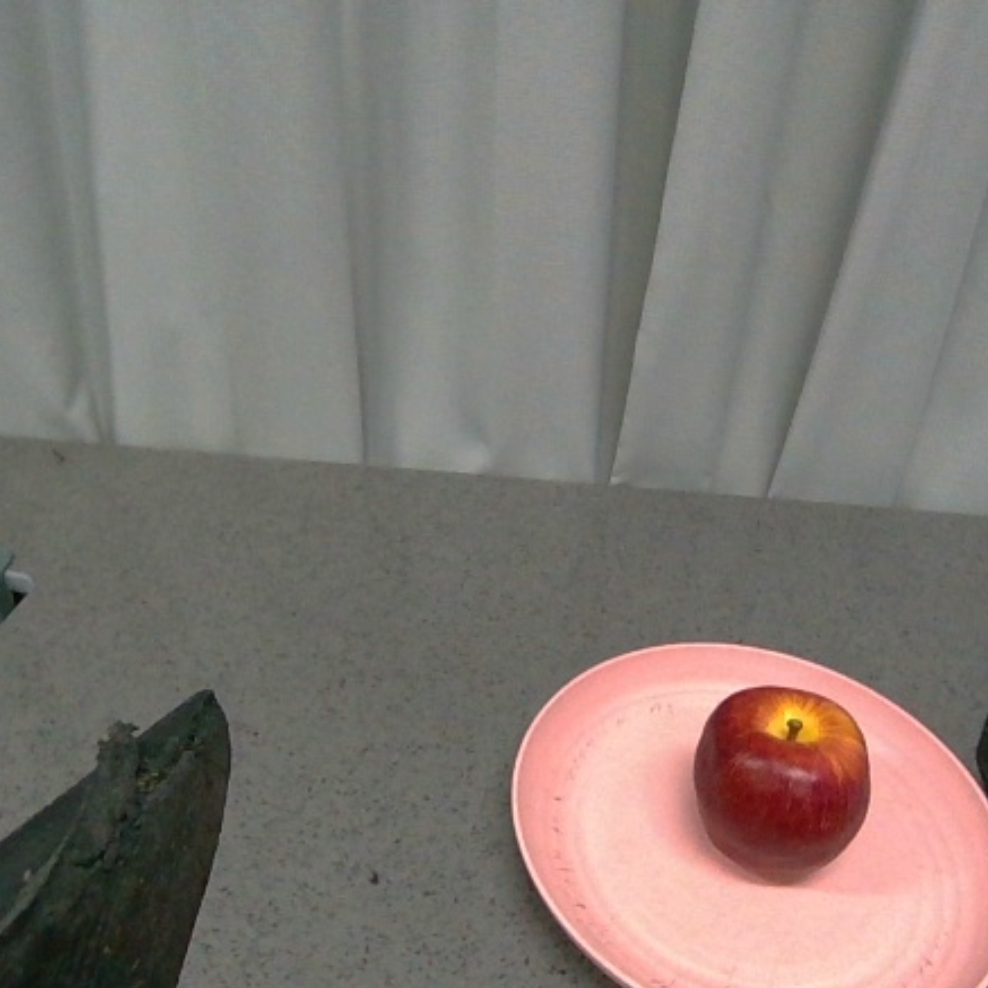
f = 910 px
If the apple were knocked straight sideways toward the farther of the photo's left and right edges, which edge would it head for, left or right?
left
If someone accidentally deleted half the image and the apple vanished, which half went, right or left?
right
